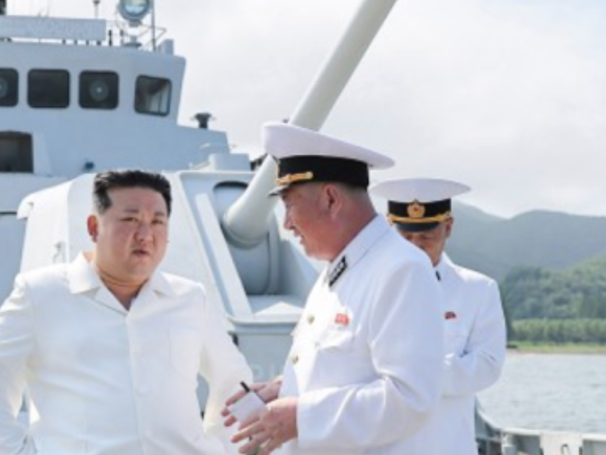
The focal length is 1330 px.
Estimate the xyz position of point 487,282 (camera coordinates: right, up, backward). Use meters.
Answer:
(0.54, -0.16, -4.00)

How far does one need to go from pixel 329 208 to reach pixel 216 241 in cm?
286

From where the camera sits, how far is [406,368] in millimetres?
2636

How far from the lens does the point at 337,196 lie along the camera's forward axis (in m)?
2.81

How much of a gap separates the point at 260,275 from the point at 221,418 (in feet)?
9.94

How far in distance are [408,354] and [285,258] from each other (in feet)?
10.5

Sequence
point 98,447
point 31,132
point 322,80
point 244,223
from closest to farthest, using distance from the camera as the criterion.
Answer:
point 98,447, point 322,80, point 244,223, point 31,132

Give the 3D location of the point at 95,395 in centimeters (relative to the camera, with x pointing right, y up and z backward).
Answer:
(-42, -34, -268)

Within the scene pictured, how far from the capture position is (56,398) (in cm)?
272

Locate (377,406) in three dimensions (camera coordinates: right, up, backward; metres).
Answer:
(0.15, -0.35, -2.62)

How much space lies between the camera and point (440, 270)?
404 centimetres

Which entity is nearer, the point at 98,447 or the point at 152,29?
the point at 98,447

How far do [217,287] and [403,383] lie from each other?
2940 millimetres

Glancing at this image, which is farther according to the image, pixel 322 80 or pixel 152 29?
pixel 152 29

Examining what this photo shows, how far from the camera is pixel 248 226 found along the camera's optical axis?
5642 mm

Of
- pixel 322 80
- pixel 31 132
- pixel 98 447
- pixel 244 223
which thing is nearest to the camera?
pixel 98 447

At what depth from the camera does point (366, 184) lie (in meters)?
2.84

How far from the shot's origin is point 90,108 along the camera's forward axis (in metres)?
10.9

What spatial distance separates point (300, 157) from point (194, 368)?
0.50 meters

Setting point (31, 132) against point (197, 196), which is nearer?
point (197, 196)

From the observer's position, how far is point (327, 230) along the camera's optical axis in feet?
9.29

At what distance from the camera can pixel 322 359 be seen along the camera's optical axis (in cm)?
278

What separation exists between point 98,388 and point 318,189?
62cm
